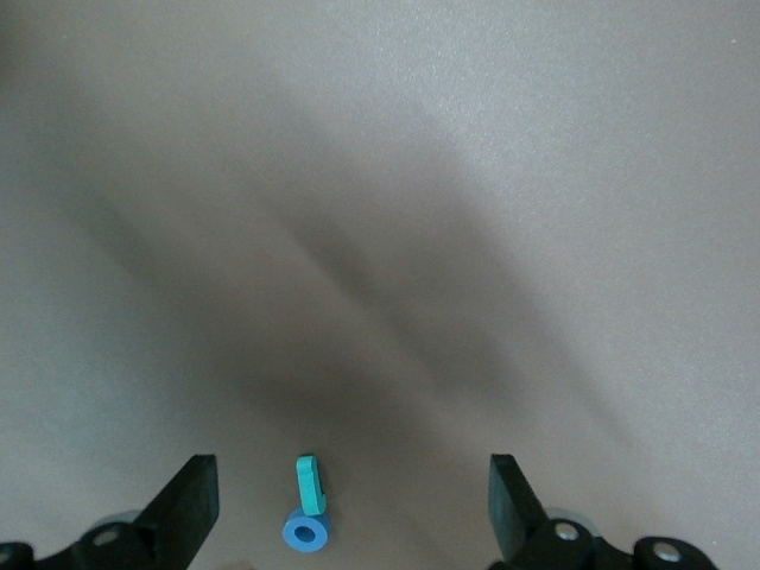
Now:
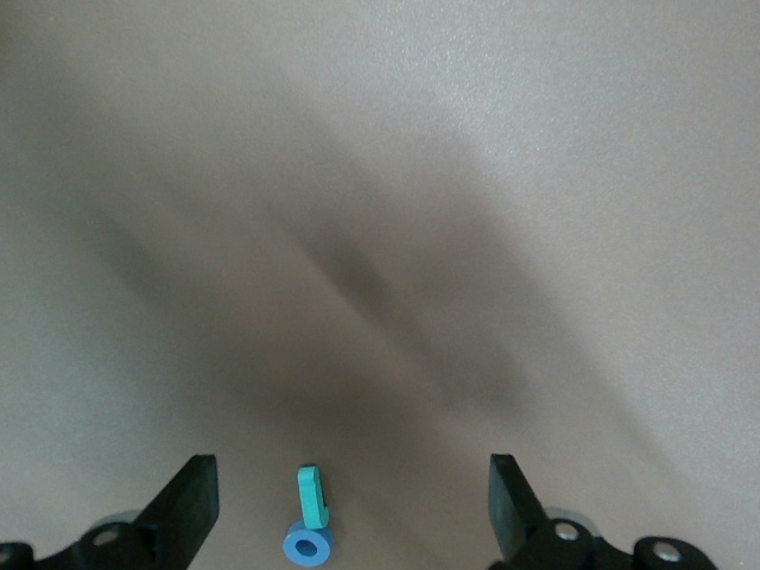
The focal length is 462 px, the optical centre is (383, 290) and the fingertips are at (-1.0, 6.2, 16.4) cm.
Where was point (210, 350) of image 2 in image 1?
[213, 345]
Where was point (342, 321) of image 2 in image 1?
[338, 316]
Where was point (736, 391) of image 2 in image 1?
[706, 380]
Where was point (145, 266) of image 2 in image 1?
[152, 264]
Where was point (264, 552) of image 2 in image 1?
[264, 539]
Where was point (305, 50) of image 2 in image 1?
[302, 65]
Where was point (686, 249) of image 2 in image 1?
[657, 248]
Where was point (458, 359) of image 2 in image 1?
[448, 352]
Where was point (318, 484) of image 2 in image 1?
[315, 473]
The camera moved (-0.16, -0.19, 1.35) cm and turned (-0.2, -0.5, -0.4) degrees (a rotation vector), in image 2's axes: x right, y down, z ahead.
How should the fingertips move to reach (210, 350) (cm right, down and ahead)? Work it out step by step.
In image 1: (213, 345)
Lens distortion: small
With the camera's turn undone = (213, 345) rotated by (0.2, 0.5, 0.4) degrees = (217, 342)
Disparity in y = 342 − 350 = -8 px, too small to triangulate
Depth by eye ≈ 21.6 cm
Right of the camera = (x − centre x) × depth / focal length = (210 − 383) × 21.6 / 462 = -8.1 cm
Down from the camera = (y − centre y) × depth / focal length = (350 − 290) × 21.6 / 462 = 2.8 cm
From the fingertips = (right, down, depth) − fingertips = (-8.1, 2.8, 21.6) − (-1.0, 6.2, 16.4) = (-7.1, -3.4, 5.2) cm
Would the fingertips close on that exact spot? no
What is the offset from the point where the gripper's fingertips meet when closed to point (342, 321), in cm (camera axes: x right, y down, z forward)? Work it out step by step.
In image 1: (338, 316)
Lens distortion: small
With the camera's turn undone = (338, 316) rotated by (0.2, 0.5, 0.4) degrees = (342, 314)
Disparity in y = 314 − 321 = -7 px, too small to triangulate
Depth by eye ≈ 20.6 cm
Right of the camera = (x − centre x) × depth / focal length = (342 − 383) × 20.6 / 462 = -1.8 cm
Down from the camera = (y − centre y) × depth / focal length = (321 − 290) × 20.6 / 462 = 1.4 cm
From the fingertips = (right, down, depth) − fingertips = (-1.8, 1.4, 20.6) − (-1.0, 6.2, 16.4) = (-0.8, -4.8, 4.2) cm
Would the fingertips close on that exact spot? no
